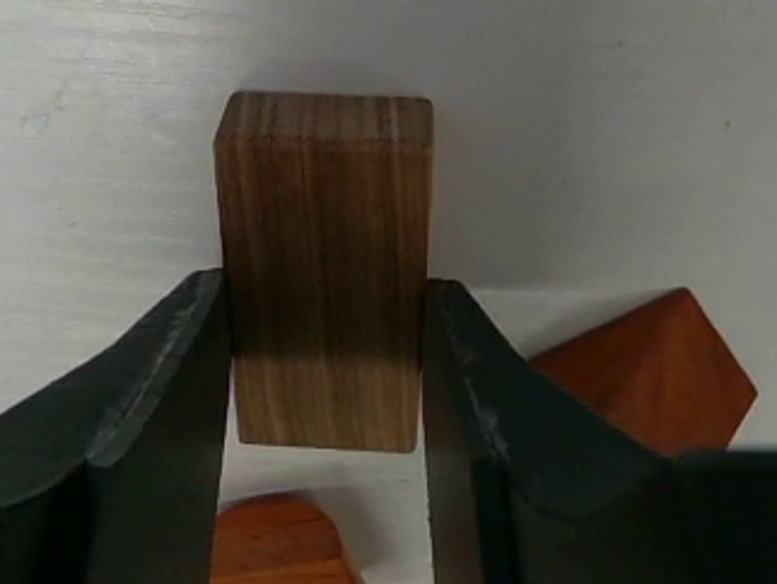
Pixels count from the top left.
width of the dark brown block at pixel (x=322, y=174) - 29 millimeters
